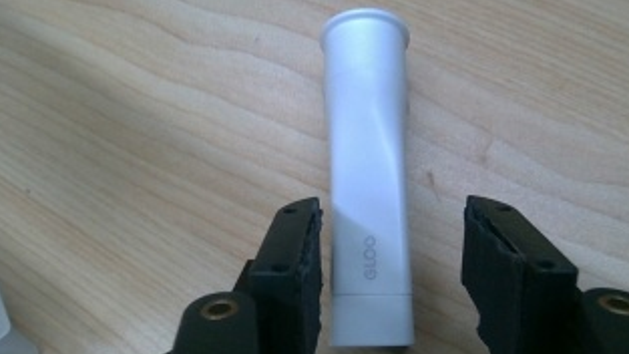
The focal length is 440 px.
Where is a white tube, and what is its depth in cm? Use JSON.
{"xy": [364, 35], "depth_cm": 11.8}
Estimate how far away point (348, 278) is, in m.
0.10
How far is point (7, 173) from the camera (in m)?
0.14
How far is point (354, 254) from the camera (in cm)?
10.4
